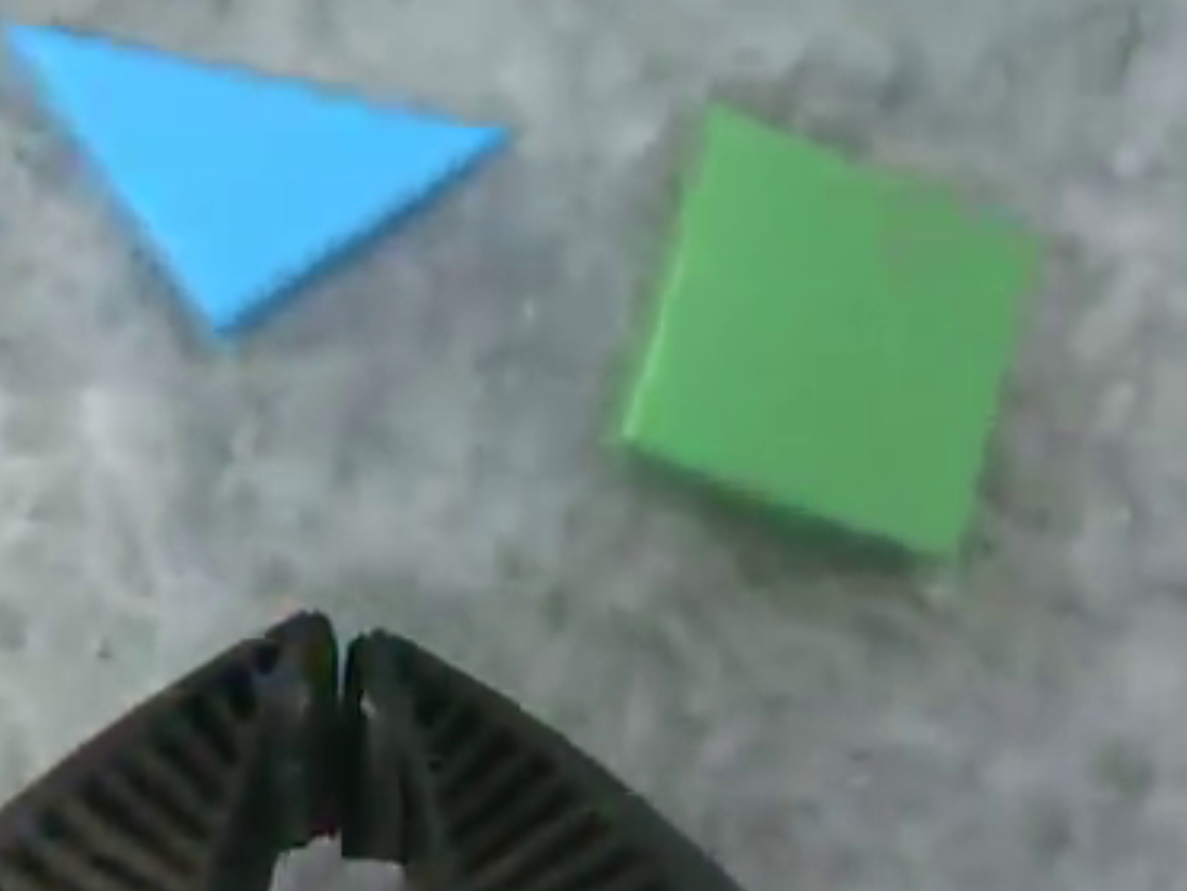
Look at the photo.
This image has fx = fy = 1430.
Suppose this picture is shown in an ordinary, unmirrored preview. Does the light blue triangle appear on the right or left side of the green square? left
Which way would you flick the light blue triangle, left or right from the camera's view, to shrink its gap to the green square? right
